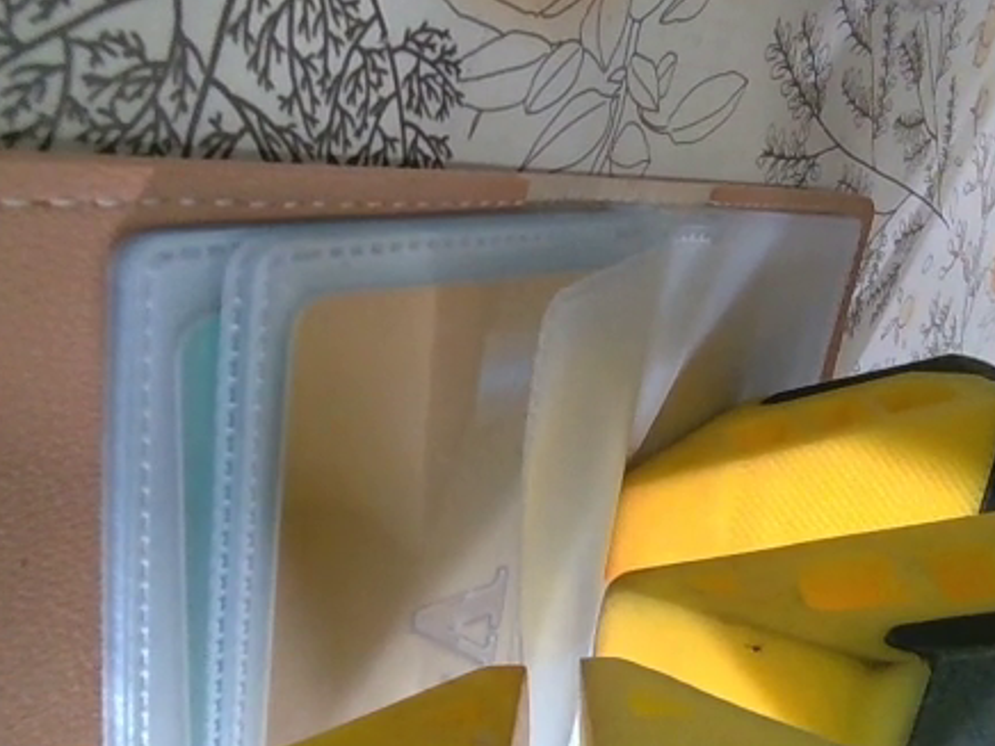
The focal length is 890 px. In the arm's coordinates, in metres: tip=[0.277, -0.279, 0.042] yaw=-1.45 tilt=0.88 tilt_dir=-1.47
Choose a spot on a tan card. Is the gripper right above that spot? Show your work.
Tan card: pixel (375, 493)
Going straight down, the gripper lands at: (394, 604)
Offset right in the picture ≈ -0.002 m
Offset up in the picture ≈ 0.017 m
Picture right, in the arm's axes = (cos(yaw), sin(yaw)) = (cos(-1.45), sin(-1.45)) = (0.121, -0.993)
Picture up, in the arm's axes = (-sin(yaw), cos(yaw)) = (0.993, 0.121)
Move = offset right × picture right + offset up × picture up = -0.002 × (0.121, -0.993) + 0.017 × (0.993, 0.121) = (0.017, 0.004) m
New position = tip + move = (0.277, -0.279) + (0.017, 0.004) = (0.294, -0.275) m
Distance to move = √(0.017² + 0.004²) = 0.017 m
Lined up (within 0.02 m)? 0.017 < 0.02, so yes
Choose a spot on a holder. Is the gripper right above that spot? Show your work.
Holder: pixel (19, 519)
Going straight down, the gripper lands at: (394, 604)
Offset right in the picture ≈ -0.036 m
Offset up in the picture ≈ 0.033 m
Picture right, in the arm's axes = (cos(yaw), sin(yaw)) = (cos(-1.45), sin(-1.45)) = (0.121, -0.993)
Picture up, in the arm's axes = (-sin(yaw), cos(yaw)) = (0.993, 0.121)
Move = offset right × picture right + offset up × picture up = -0.036 × (0.121, -0.993) + 0.033 × (0.993, 0.121) = (0.028, 0.040) m
New position = tip + move = (0.277, -0.279) + (0.028, 0.040) = (0.305, -0.239) m
Distance to move = √(0.028² + 0.040²) = 0.049 m
Lined up (within 0.02 m)? 0.049 ≥ 0.02, so no
